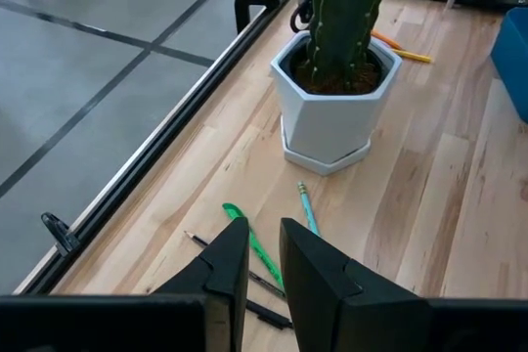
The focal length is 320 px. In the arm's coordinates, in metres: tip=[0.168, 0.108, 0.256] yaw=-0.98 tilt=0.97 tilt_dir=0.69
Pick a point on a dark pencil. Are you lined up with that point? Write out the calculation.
Dark pencil: pixel (269, 287)
Going straight down, the gripper lands at: (287, 345)
Gap right in the image ≈ -0.016 m
Gap up in the image ≈ 0.060 m
Image right, in the arm's axes = (cos(yaw), sin(yaw)) = (cos(-0.98), sin(-0.98)) = (0.557, -0.830)
Image up, in the arm's axes = (-sin(yaw), cos(yaw)) = (0.830, 0.557)
Move = gap right * image right + gap up * image up = -0.016 * (0.557, -0.830) + 0.060 * (0.830, 0.557) = (0.041, 0.047) m
Goal = tip + move = (0.168, 0.108) + (0.041, 0.047) = (0.209, 0.155) m
Distance to move = sqrt(0.041^2 + 0.047^2) = 0.062 m
Lined up (within 0.02 m)? 0.062 >= 0.02, so no
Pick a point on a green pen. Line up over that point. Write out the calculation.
Green pen: pixel (271, 265)
Going straight down, the gripper lands at: (287, 345)
Gap right in the image ≈ -0.013 m
Gap up in the image ≈ 0.085 m
Image right, in the arm's axes = (cos(yaw), sin(yaw)) = (cos(-0.98), sin(-0.98)) = (0.557, -0.830)
Image up, in the arm's axes = (-sin(yaw), cos(yaw)) = (0.830, 0.557)
Move = gap right * image right + gap up * image up = -0.013 * (0.557, -0.830) + 0.085 * (0.830, 0.557) = (0.063, 0.058) m
Goal = tip + move = (0.168, 0.108) + (0.063, 0.058) = (0.231, 0.166) m
Distance to move = sqrt(0.063^2 + 0.058^2) = 0.086 m
Already lined up (within 0.02 m)? 0.086 >= 0.02, so no
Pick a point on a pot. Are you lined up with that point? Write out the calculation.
Pot: pixel (328, 121)
Going straight down, the gripper lands at: (287, 345)
Gap right in the image ≈ 0.066 m
Gap up in the image ≈ 0.211 m
Image right, in the arm's axes = (cos(yaw), sin(yaw)) = (cos(-0.98), sin(-0.98)) = (0.557, -0.830)
Image up, in the arm's axes = (-sin(yaw), cos(yaw)) = (0.830, 0.557)
Move = gap right * image right + gap up * image up = 0.066 * (0.557, -0.830) + 0.211 * (0.830, 0.557) = (0.212, 0.063) m
Goal = tip + move = (0.168, 0.108) + (0.212, 0.063) = (0.380, 0.171) m
Distance to move = sqrt(0.212^2 + 0.063^2) = 0.221 m
Lined up (within 0.02 m)? 0.221 >= 0.02, so no
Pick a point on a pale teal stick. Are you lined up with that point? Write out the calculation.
Pale teal stick: pixel (301, 185)
Going straight down, the gripper lands at: (287, 345)
Gap right in the image ≈ 0.035 m
Gap up in the image ≈ 0.194 m
Image right, in the arm's axes = (cos(yaw), sin(yaw)) = (cos(-0.98), sin(-0.98)) = (0.557, -0.830)
Image up, in the arm's axes = (-sin(yaw), cos(yaw)) = (0.830, 0.557)
Move = gap right * image right + gap up * image up = 0.035 * (0.557, -0.830) + 0.194 * (0.830, 0.557) = (0.181, 0.079) m
Goal = tip + move = (0.168, 0.108) + (0.181, 0.079) = (0.349, 0.187) m
Distance to move = sqrt(0.181^2 + 0.079^2) = 0.197 m
Lined up (within 0.02 m)? 0.197 >= 0.02, so no
